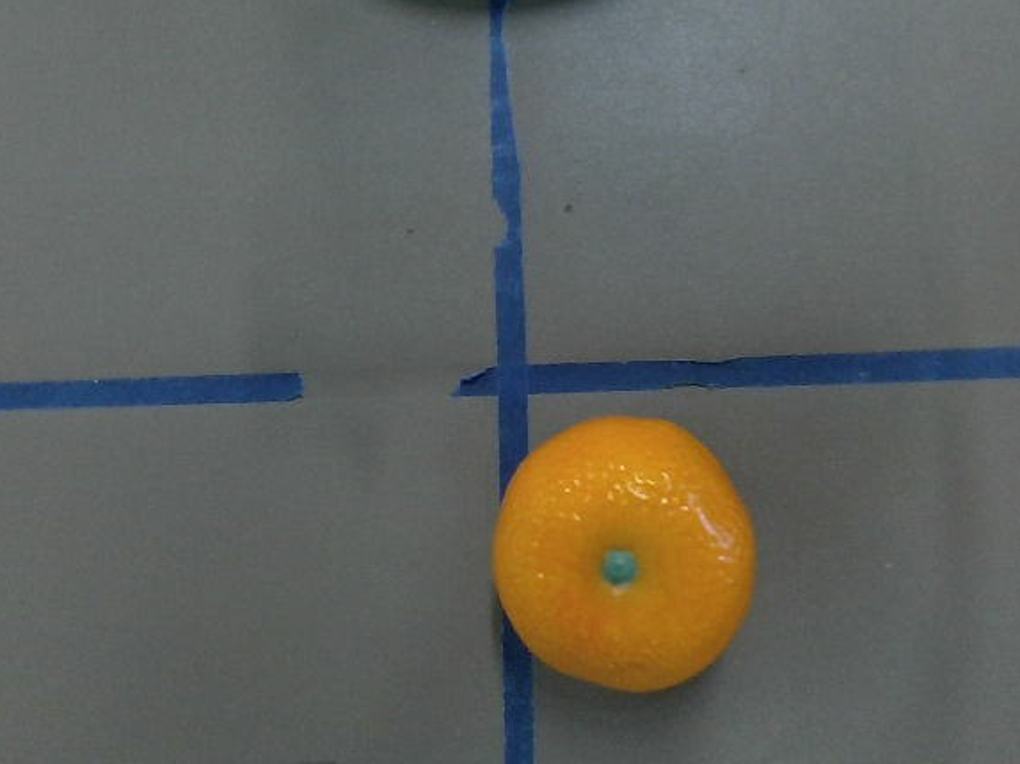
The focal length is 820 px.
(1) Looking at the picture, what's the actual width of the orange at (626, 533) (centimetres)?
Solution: Probably around 6.9 centimetres.
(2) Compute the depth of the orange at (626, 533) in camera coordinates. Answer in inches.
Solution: Roughly 8.4 inches from the viewpoint.
